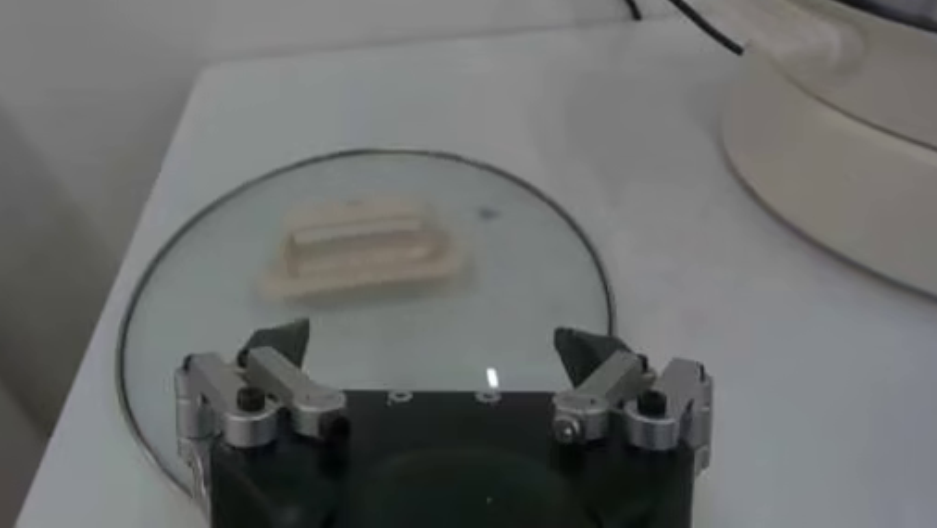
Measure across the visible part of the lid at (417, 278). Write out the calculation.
Real size ≈ 28.2 cm
Edge pixels: (117, 356), (583, 236)
Apparent size = √((583 - 117)² + (356 - 236)²) = 481 px
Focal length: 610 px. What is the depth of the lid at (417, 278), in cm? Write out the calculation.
Distance = focal length · real size / apparent size = 610 · 28.2 / 481 = 35.8 cm
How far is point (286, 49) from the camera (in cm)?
61.3
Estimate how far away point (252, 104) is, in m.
0.542
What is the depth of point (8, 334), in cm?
78.2
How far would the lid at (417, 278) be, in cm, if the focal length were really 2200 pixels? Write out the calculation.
Distance = focal length · real size / apparent size = 2200 · 28.2 / 481 = 129.0 cm
